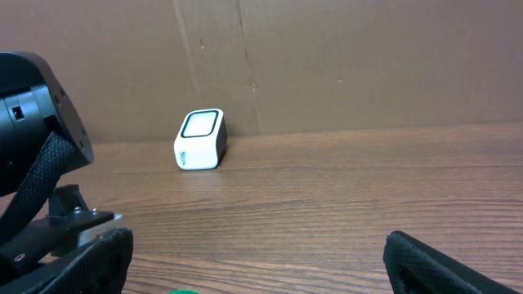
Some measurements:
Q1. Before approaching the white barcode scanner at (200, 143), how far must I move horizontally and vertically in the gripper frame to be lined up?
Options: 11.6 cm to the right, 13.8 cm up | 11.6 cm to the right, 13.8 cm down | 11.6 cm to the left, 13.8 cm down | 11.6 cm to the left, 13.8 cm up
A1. 11.6 cm to the left, 13.8 cm down

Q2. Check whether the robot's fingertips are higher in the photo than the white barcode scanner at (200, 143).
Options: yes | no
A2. no

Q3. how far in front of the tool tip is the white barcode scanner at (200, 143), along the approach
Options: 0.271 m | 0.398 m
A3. 0.398 m

